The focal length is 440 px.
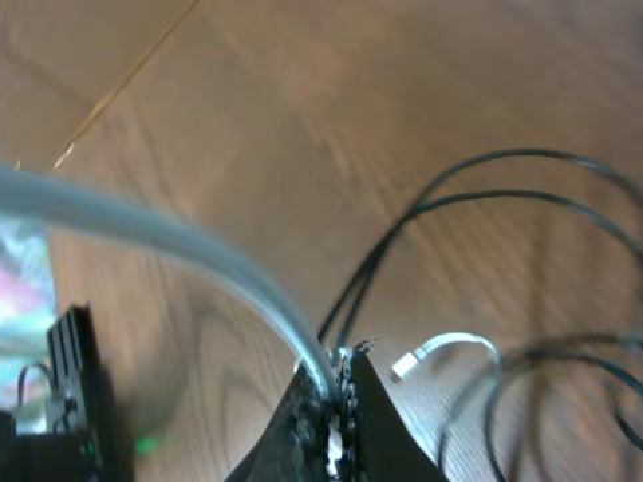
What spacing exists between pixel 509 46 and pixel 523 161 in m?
0.117

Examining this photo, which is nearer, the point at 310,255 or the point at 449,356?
the point at 449,356

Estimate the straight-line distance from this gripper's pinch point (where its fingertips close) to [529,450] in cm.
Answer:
24.5

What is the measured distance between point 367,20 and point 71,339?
53.3 centimetres

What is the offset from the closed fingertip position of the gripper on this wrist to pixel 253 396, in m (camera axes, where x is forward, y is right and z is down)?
(0.309, -0.063, 0.110)

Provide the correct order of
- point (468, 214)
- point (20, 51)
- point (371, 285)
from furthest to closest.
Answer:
point (20, 51) > point (371, 285) > point (468, 214)

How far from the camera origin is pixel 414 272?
1.175ft

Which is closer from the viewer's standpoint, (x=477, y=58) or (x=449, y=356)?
(x=449, y=356)

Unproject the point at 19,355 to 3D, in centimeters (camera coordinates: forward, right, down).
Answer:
(111.4, -77.2, 29.3)

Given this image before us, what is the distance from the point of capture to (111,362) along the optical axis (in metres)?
0.532

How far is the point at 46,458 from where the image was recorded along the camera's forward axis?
423mm

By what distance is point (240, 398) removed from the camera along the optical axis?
1.348ft

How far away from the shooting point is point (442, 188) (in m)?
0.370

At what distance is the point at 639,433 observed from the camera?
0.249 m

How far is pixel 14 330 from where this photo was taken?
1052 mm

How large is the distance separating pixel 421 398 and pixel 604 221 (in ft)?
0.591

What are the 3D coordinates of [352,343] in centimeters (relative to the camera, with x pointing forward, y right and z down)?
(36.7, 2.7, 8.6)

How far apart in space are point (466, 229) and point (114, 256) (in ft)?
1.573

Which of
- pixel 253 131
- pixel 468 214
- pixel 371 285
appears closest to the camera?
pixel 468 214

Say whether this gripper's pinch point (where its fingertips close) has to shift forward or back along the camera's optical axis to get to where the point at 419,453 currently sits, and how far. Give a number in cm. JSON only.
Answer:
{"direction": "back", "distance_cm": 3.6}

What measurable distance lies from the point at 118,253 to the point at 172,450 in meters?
0.285

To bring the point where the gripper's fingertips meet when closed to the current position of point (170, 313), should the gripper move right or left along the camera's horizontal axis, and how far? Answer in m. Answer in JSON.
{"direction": "left", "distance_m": 0.174}

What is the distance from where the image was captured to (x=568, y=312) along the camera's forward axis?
0.289 m

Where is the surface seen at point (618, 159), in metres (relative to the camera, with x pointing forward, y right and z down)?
(0.303, 0.211, -0.058)

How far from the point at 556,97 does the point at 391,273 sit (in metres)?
0.194

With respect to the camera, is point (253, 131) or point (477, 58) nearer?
point (477, 58)

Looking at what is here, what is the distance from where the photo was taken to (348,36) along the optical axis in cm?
49.6
